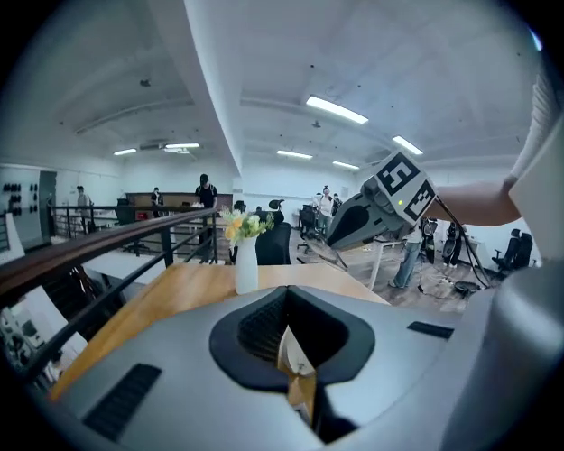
In this image, the depth of pixel <234, 160> is roughly 3.28 metres.
In this image, the depth of pixel <277, 170> is roughly 5.93 metres.
In this image, the depth of pixel <382, 264> is roughly 2.76 metres.
